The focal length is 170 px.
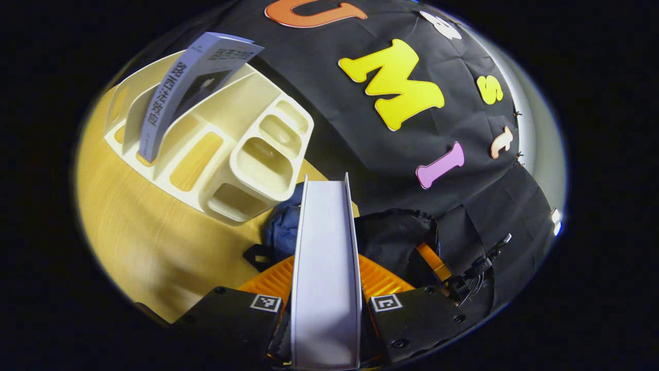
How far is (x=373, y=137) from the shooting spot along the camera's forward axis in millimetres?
538

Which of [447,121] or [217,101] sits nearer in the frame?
[217,101]

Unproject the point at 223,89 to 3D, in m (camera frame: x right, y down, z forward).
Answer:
(-0.201, -0.213, 0.207)

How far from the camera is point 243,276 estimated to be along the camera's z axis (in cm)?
18.9

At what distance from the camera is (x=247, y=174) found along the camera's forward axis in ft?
0.54

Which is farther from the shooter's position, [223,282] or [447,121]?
[447,121]

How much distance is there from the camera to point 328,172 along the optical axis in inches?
26.15

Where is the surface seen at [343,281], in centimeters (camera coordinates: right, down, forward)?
(0.9, 6.5, 8.4)

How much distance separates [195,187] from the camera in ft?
0.65

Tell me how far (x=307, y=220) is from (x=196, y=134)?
1.037 feet

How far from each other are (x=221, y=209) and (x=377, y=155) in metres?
0.56

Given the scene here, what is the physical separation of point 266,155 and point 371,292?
216mm

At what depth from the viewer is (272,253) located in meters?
0.24

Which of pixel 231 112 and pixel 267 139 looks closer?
pixel 267 139

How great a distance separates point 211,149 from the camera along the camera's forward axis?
257mm

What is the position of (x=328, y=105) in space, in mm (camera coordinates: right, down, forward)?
(-1, -289, 446)

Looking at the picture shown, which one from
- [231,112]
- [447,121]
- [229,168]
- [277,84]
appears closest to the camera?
[229,168]

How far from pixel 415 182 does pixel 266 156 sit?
0.64 m

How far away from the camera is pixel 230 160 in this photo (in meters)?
0.15

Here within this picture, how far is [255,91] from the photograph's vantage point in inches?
9.53

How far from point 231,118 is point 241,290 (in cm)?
35.4

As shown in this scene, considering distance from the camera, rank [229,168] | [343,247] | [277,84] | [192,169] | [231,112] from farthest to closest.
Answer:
[277,84]
[231,112]
[192,169]
[229,168]
[343,247]

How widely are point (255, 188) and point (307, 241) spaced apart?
0.09 metres
